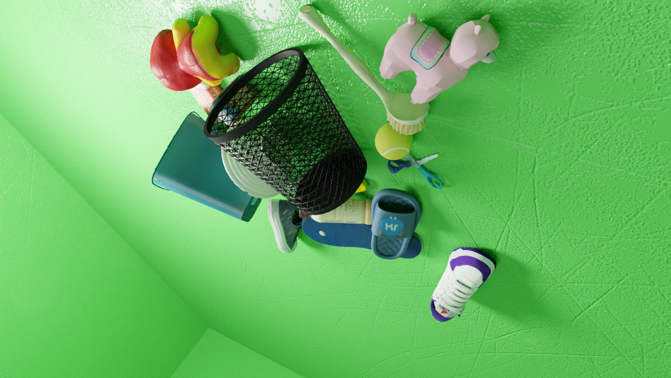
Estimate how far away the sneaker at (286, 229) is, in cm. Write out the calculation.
Edge pixels: (273, 199), (290, 252)
Actual size across the view: about 15.6 cm
Size in the image = sqrt((290 - 273)^2 + (252 - 199)^2) = 56 px
Focal length: about 480 px
Depth = focal length * actual size / size in the image = 480 * 15.6 / 56 = 133.7 cm
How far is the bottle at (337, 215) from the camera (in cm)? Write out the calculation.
Edge pixels: (310, 216), (371, 217)
Actual size across the view: about 13.5 cm
Size in the image = sqrt((371 - 310)^2 + (217 - 216)^2) = 61 px
Depth = focal length * actual size / size in the image = 480 * 13.5 / 61 = 106.2 cm
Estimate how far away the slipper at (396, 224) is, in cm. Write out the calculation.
Edge pixels: (394, 188), (394, 259)
Actual size across the view: about 14.9 cm
Size in the image = 259 - 188 = 71 px
Depth = focal length * actual size / size in the image = 480 * 14.9 / 71 = 100.7 cm
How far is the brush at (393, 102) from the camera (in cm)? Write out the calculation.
Edge pixels: (299, 17), (425, 123)
Actual size across the view: about 26.1 cm
Size in the image = sqrt((425 - 299)^2 + (123 - 17)^2) = 165 px
Depth = focal length * actual size / size in the image = 480 * 26.1 / 165 = 75.9 cm
